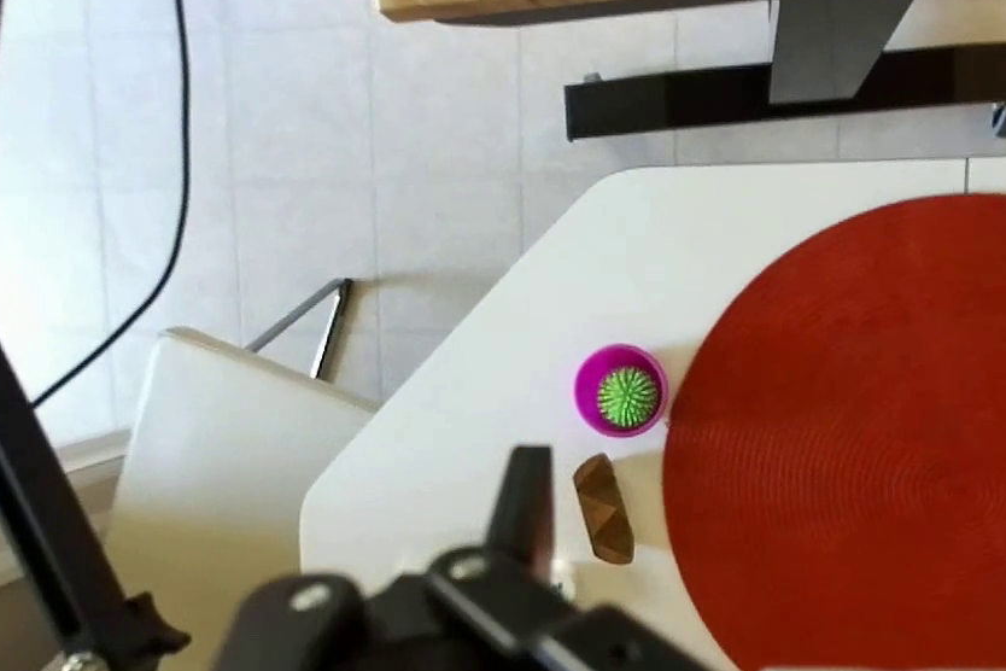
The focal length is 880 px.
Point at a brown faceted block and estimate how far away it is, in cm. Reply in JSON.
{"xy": [606, 509], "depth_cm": 57.2}
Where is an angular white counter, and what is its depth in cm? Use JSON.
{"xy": [506, 404], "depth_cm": 59.6}
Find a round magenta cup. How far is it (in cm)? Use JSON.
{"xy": [588, 395], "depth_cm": 55.3}
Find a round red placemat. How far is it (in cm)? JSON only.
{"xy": [976, 404], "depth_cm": 55.2}
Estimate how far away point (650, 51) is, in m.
1.278
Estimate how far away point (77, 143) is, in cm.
143.9
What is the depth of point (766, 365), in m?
0.564
